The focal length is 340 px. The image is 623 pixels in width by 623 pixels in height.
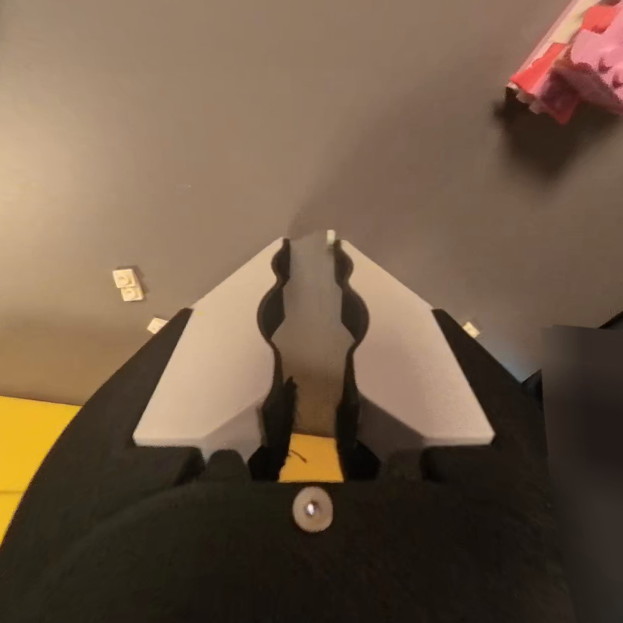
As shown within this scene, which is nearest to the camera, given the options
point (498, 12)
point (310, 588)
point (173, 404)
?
point (310, 588)

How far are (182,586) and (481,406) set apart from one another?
0.059 m

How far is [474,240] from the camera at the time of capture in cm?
17.0

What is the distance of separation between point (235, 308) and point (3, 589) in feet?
0.205

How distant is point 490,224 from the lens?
165mm

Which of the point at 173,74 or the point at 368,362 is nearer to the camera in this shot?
the point at 368,362

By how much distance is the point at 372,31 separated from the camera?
0.103 m

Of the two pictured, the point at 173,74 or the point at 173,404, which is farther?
the point at 173,74

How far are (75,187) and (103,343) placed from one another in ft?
0.284

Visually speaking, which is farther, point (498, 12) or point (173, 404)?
point (498, 12)

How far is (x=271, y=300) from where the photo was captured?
0.100 metres

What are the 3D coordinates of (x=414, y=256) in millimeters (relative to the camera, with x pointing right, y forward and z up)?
(53, 172, 29)

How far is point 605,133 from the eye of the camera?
0.457 ft

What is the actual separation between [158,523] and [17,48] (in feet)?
0.442

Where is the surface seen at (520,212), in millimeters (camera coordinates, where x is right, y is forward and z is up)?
(104, 162, 50)

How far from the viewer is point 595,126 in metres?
0.136

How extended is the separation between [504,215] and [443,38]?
0.088 metres

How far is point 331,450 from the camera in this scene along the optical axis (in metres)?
0.275

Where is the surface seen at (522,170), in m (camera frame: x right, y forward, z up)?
(0.096, 0.146, 0.065)

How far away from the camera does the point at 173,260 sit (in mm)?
154

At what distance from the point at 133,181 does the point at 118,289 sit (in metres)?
0.056

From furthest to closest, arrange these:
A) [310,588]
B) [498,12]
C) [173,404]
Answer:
[498,12] > [173,404] > [310,588]

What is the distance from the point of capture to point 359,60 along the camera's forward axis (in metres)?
0.109
